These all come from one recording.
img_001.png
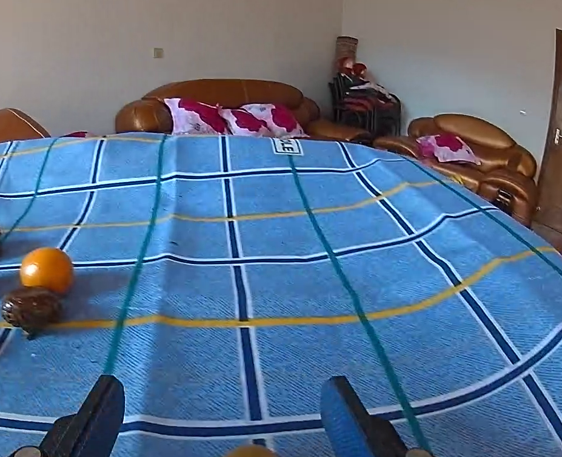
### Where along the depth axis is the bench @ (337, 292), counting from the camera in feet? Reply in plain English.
In camera coordinates, the bench @ (337, 292) has a depth of 0.9 feet.

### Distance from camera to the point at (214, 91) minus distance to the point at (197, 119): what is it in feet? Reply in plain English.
The depth of the point at (214, 91) exceeds that of the point at (197, 119) by 1.6 feet.

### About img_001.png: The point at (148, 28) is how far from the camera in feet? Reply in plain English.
From where the picture was taken, the point at (148, 28) is about 8.3 feet away.

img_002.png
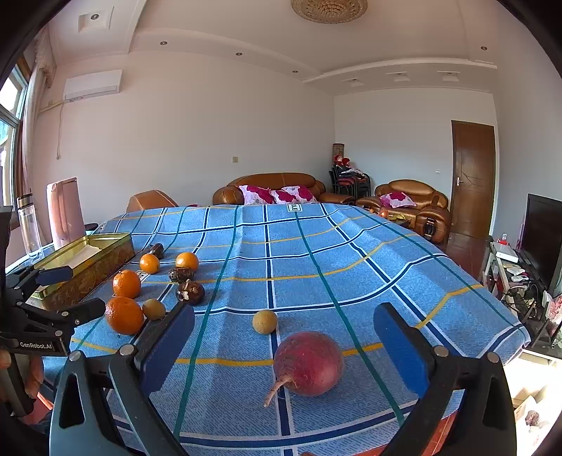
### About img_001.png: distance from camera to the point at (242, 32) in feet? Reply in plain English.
The depth of the point at (242, 32) is 10.5 feet.

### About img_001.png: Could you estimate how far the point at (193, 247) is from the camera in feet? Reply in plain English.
The distance between the camera and the point at (193, 247) comes out to 1.0 feet.

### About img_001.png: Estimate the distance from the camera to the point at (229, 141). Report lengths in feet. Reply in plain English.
The z-distance from the camera to the point at (229, 141) is 1.5 feet.

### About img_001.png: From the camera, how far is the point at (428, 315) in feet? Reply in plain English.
The distance between the lens and the point at (428, 315) is 0.8 feet.

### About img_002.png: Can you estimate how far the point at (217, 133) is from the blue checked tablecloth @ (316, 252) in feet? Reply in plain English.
The distance separating the blue checked tablecloth @ (316, 252) and the point at (217, 133) is roughly 9.6 feet.

